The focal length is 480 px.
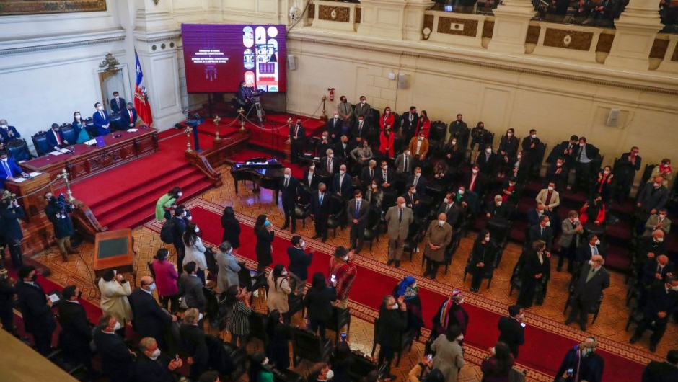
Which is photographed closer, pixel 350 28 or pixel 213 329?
pixel 213 329

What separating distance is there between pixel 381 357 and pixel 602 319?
4441 mm

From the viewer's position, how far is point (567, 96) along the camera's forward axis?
11.7 meters

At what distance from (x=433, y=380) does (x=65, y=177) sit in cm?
813

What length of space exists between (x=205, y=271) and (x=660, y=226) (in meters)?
8.48

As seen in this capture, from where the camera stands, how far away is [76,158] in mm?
11242

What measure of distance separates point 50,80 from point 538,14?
1253 centimetres

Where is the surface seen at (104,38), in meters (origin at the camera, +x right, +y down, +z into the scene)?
(-6.63, -4.32, 13.56)

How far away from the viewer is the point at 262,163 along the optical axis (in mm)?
12164

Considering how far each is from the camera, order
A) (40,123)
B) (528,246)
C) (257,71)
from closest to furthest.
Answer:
(528,246)
(40,123)
(257,71)

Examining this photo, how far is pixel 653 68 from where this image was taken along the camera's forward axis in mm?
10586

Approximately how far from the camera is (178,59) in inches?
600

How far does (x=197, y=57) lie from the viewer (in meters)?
14.8

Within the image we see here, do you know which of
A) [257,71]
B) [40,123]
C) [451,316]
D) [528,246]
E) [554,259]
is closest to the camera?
[451,316]

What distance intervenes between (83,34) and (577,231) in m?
13.0

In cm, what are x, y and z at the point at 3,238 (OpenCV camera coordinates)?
(-607, 87, 865)

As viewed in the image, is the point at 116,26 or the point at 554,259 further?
the point at 116,26

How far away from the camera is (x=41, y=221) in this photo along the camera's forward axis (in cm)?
979

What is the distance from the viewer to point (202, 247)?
25.6 ft

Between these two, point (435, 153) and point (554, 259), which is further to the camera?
point (435, 153)

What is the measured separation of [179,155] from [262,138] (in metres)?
2.67

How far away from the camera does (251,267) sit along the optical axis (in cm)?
964

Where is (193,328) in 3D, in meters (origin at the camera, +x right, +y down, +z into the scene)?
(-1.75, 1.66, 5.77)
